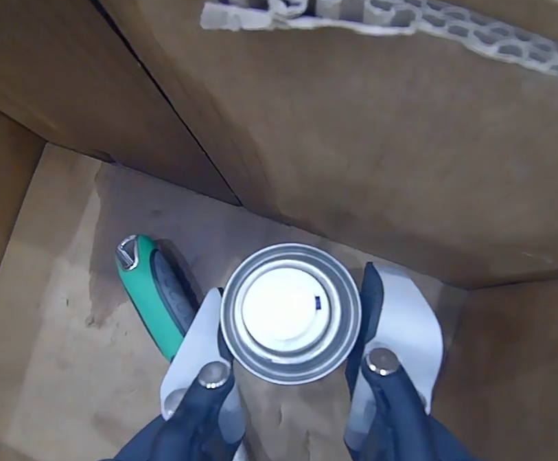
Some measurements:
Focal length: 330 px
[INFO] the point at (102, 324) to the brown can at (289, 321) depth separation (centimeters): 12
[INFO] closer: the box walls at (401, 175) or the point at (5, 310): box walls at (401, 175)
[INFO] the point at (534, 440) depth (from camera) (centimeters): 9
[INFO] the point at (382, 426) depth (centimeters): 7
